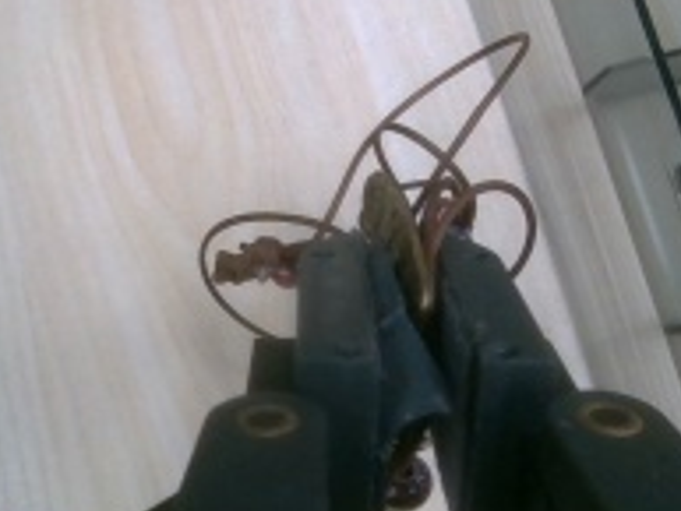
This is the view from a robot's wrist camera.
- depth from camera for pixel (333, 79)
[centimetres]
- 19.1 centimetres
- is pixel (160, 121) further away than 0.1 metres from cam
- yes
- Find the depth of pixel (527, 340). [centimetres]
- 7.9 centimetres
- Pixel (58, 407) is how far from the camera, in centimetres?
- 17.4 centimetres
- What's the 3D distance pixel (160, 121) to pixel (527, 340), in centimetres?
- 13.0 centimetres
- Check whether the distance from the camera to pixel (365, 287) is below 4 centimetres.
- no
